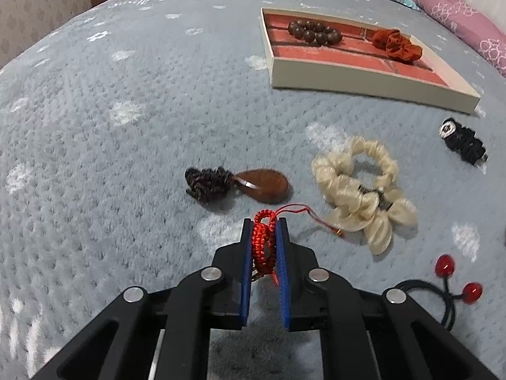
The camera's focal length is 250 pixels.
Operator: If the wrist camera rolled 180 degrees about its lens axis, on which side of the brown teardrop pendant would the cream scrunchie appear, left or right?
Robot: left
Operator: Because of the cream scrunchie, which side of the frame is the risky lane, left or right?
Robot: right
